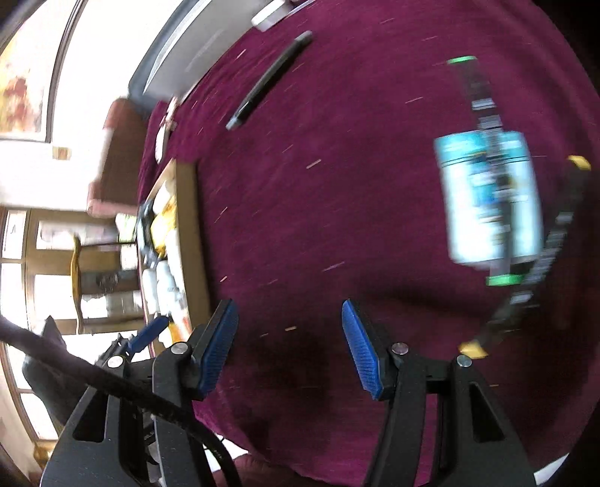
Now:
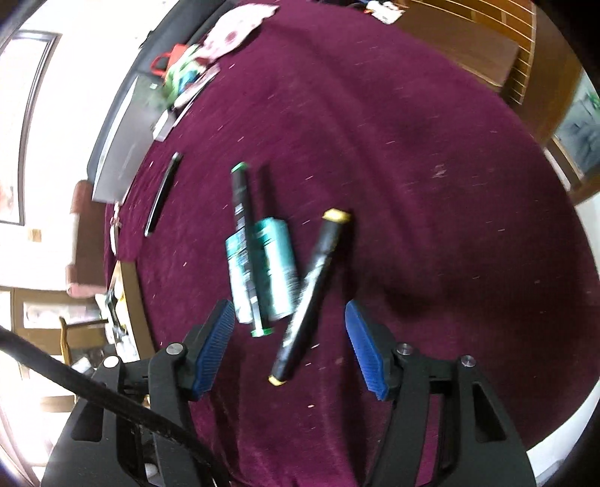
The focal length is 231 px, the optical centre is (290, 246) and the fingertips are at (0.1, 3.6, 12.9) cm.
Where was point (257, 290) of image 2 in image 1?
[510, 217]
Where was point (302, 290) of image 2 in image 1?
[551, 231]
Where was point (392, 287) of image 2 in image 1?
out of view
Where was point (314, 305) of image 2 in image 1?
[559, 253]
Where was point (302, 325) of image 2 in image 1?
[543, 277]
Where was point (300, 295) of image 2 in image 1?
[549, 238]
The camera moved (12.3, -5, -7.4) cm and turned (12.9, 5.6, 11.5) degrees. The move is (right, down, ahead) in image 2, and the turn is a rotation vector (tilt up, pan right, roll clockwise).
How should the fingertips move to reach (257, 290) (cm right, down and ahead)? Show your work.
Same point in image 1: (510, 217)
Lens distortion: too large to triangulate
Depth ~ 16.2 cm
Right of the camera = (x - centre x) * depth / focal length = (257 - 290) * 16.2 / 231 = -2.3 cm
Down from the camera = (y - centre y) * depth / focal length = (290 - 246) * 16.2 / 231 = 3.1 cm
Offset = (right, down, depth) - fingertips = (-2.3, 3.1, 16.2) - (0.1, 3.6, 12.9) = (-2.4, -0.5, 3.3) cm
Between the fingers? no
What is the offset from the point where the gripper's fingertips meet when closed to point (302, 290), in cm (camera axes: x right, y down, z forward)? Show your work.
Same point in image 1: (551, 231)
Lens distortion: too large to triangulate
Depth ~ 15.3 cm
Right of the camera = (x - centre x) * depth / focal length = (302 - 290) * 15.3 / 231 = 0.8 cm
Down from the camera = (y - centre y) * depth / focal length = (290 - 246) * 15.3 / 231 = 2.9 cm
Offset = (right, down, depth) - fingertips = (0.8, 2.9, 15.3) - (0.1, 3.6, 12.9) = (0.7, -0.7, 2.4) cm
Between the fingers? no
